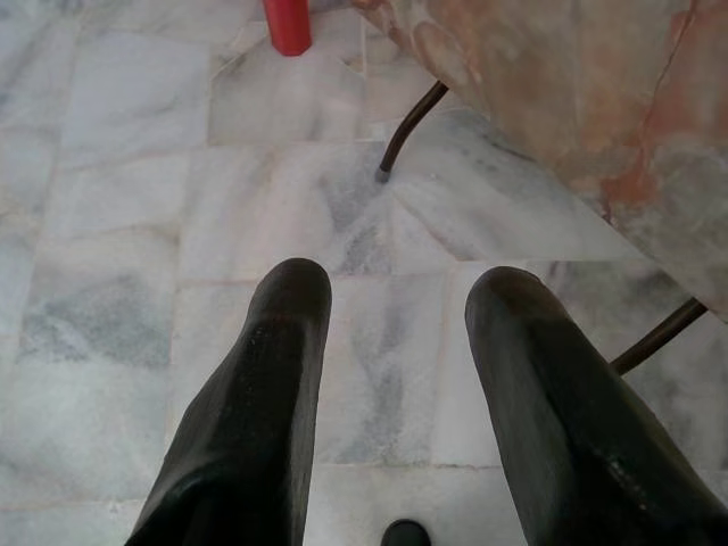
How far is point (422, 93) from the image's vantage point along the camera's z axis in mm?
892

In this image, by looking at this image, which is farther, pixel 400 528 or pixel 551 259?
pixel 551 259

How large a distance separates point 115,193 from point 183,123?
18.5cm

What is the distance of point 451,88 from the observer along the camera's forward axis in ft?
1.894

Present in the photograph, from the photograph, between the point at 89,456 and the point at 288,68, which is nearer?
the point at 89,456

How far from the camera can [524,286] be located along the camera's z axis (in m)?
0.093

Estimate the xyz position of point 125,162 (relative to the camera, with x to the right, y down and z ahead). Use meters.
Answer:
(-0.459, -0.205, 0.864)

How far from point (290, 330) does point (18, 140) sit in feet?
3.575

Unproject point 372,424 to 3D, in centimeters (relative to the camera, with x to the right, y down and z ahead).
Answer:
(0.5, 22.2, 66.5)

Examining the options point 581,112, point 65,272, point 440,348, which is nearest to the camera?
point 581,112

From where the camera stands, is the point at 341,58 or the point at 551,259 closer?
the point at 551,259

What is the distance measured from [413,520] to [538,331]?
633 millimetres

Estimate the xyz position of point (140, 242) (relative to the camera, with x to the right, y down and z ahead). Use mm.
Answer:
(-399, -49, 803)

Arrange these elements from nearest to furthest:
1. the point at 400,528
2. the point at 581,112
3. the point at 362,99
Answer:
the point at 581,112
the point at 400,528
the point at 362,99

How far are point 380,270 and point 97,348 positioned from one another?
1.547ft

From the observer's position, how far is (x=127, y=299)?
76.3 cm

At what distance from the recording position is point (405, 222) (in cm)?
79.2

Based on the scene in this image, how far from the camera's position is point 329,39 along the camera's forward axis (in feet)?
3.119

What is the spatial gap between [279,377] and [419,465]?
2.098ft

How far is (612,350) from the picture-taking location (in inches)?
27.62

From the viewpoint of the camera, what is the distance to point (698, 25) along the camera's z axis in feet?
1.070

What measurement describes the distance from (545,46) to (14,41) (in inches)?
43.75

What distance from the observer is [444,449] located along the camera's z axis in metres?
0.649
